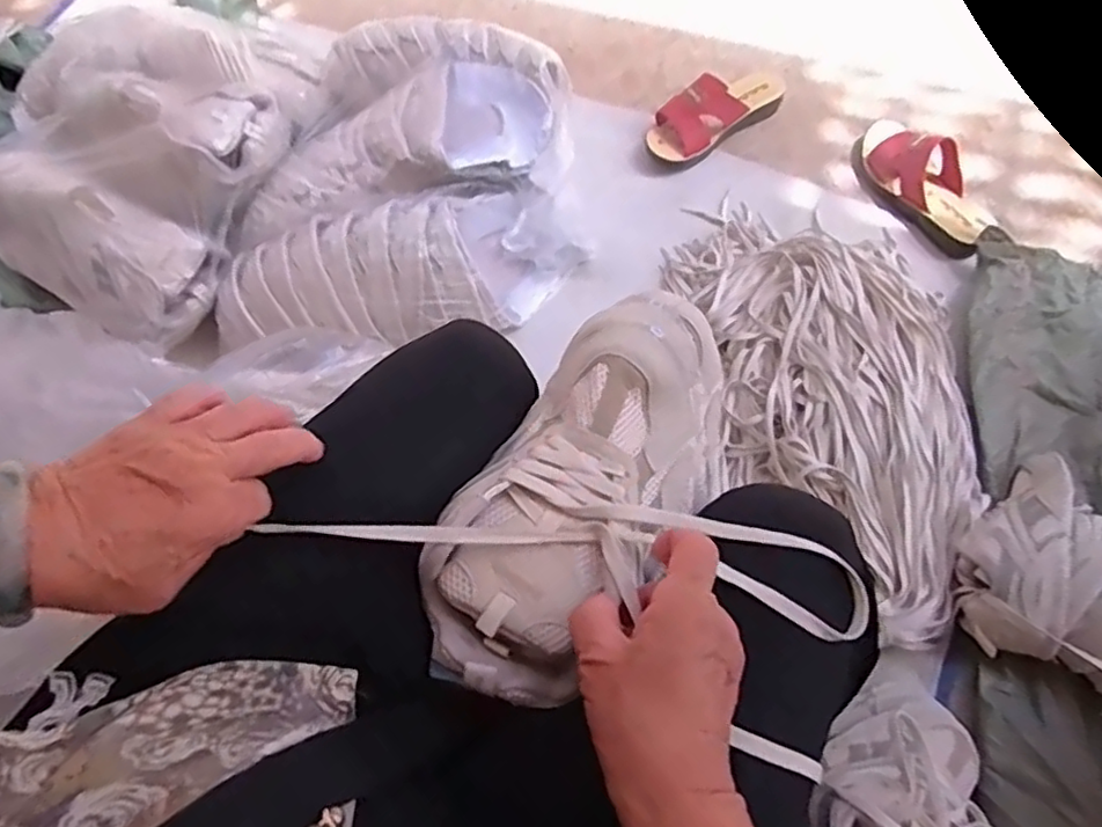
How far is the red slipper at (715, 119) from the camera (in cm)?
99.5
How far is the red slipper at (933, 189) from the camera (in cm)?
94.3
